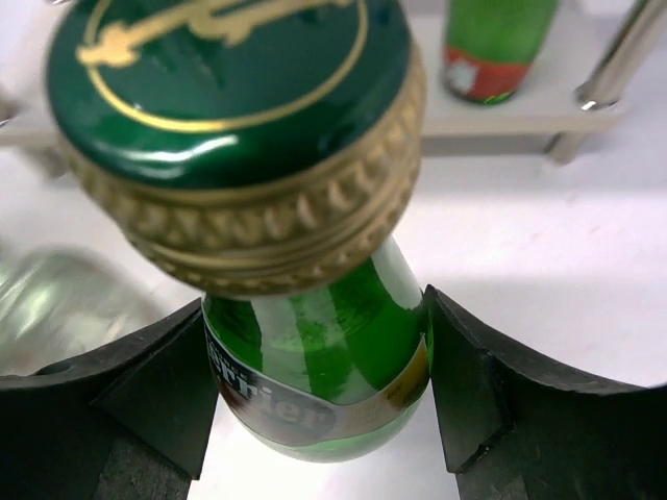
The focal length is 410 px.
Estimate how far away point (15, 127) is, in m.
0.313
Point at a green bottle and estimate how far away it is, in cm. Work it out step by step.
Pixel: (494, 36)
Endpoints: (443, 52), (538, 52)
Size in pixels = 538 − 443 = 95 px
True size ≈ 6.2 cm
Distance = focal length × true size ÷ size in pixels = 410 × 6.2 ÷ 95 = 26.8 cm
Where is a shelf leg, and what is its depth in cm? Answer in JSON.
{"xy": [644, 23], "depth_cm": 24.1}
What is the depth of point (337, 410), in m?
0.113
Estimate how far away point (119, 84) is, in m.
0.061
